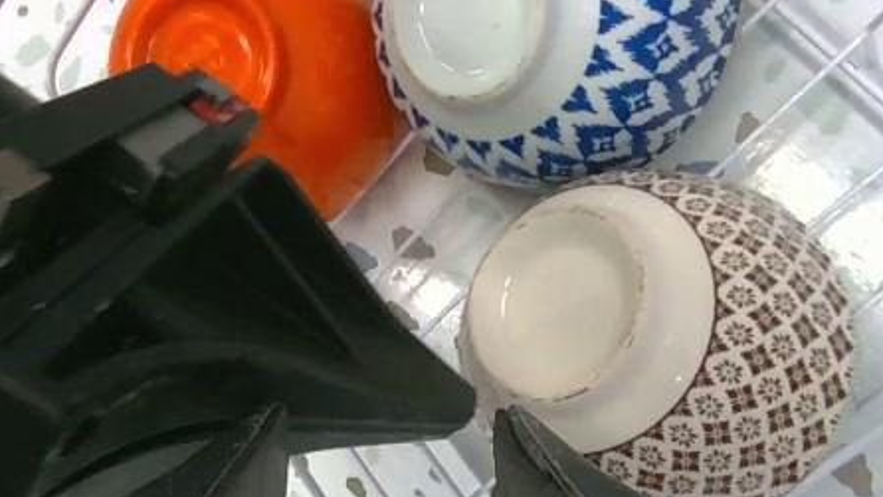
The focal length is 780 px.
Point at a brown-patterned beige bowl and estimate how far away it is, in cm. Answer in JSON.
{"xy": [658, 311], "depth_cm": 19.0}
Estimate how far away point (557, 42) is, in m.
0.205
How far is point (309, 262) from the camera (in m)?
0.185
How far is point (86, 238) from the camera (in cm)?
12.1
